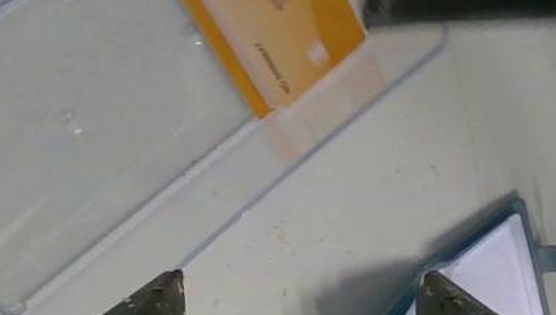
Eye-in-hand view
<question>What's the camera depth reading for the point at (514,76)?</question>
<answer>approx. 0.339 m</answer>
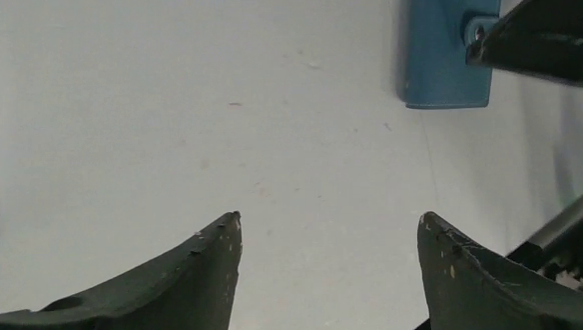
<question>What's the camera depth reading for the point at (359,254)?</question>
<answer>approx. 0.318 m</answer>
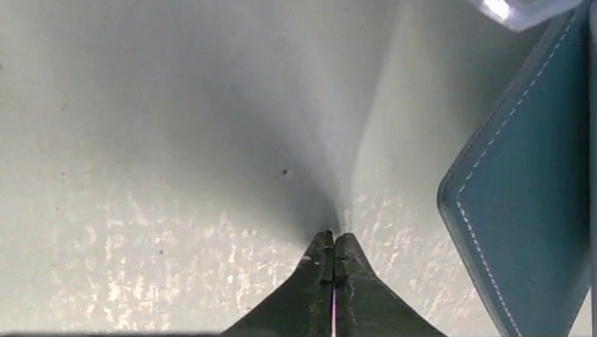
<question>What's the camera depth reading for the point at (392,142)?</question>
<answer>approx. 0.139 m</answer>
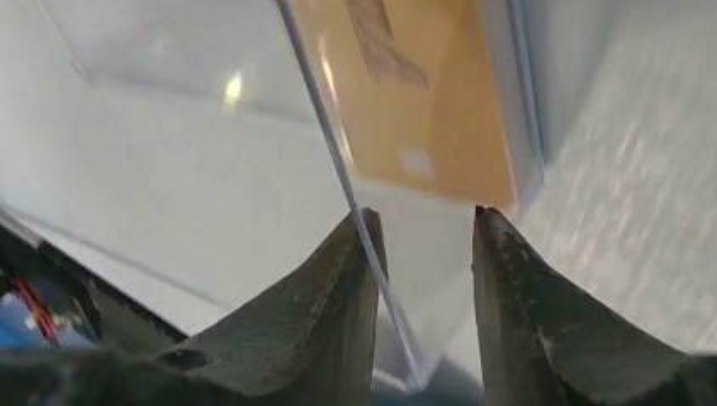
<question>What's the camera depth reading for the point at (243,90)?</question>
<answer>approx. 0.230 m</answer>
